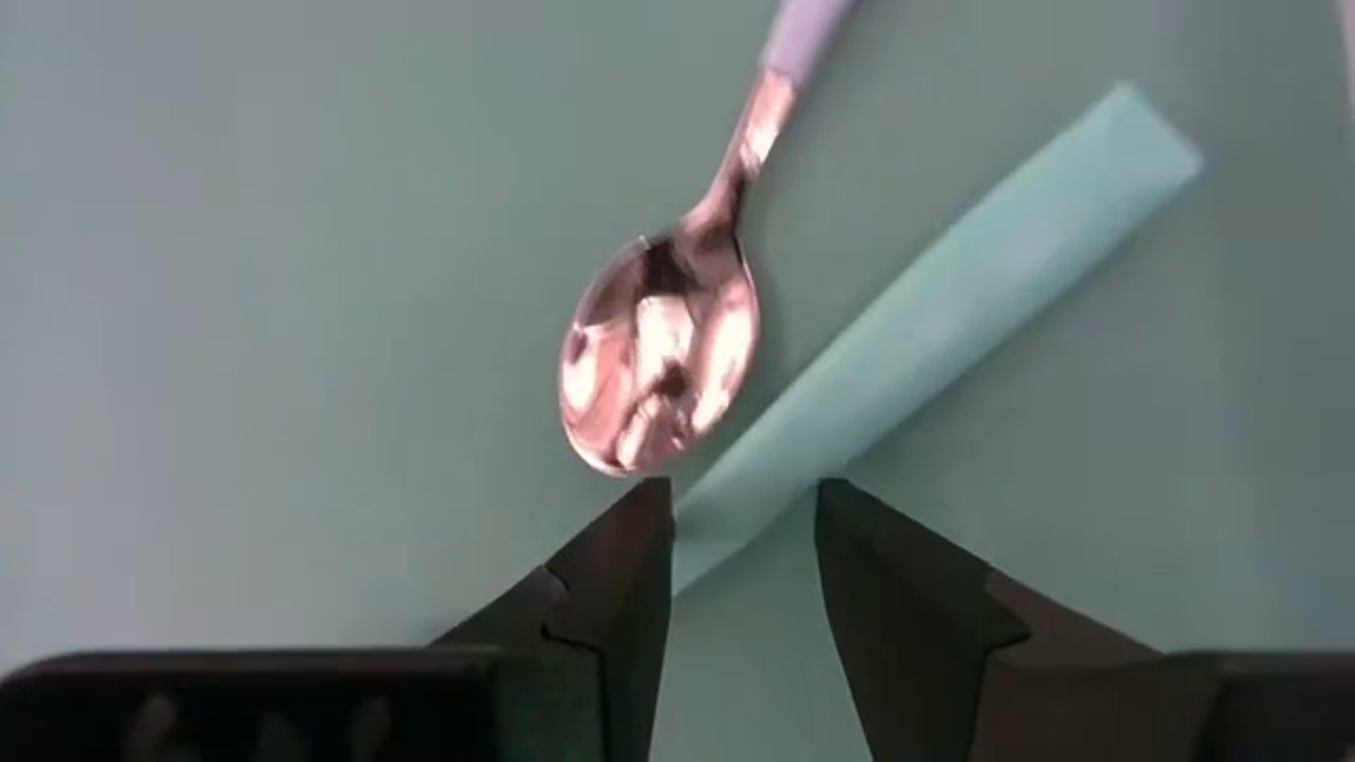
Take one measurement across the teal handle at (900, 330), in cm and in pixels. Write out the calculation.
Actual size: about 1.7 cm
Endpoints: (875, 301), (946, 383)
Size in pixels = sqrt((946 - 875)^2 + (383 - 301)^2) = 108 px
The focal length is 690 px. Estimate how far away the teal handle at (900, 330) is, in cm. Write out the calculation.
Distance = focal length * actual size / size in pixels = 690 * 1.7 / 108 = 10.9 cm
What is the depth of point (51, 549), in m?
0.127
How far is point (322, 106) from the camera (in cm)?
11.6
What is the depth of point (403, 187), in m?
0.116
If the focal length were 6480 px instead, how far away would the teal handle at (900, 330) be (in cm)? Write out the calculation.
Distance = focal length * actual size / size in pixels = 6480 * 1.7 / 108 = 102.0 cm
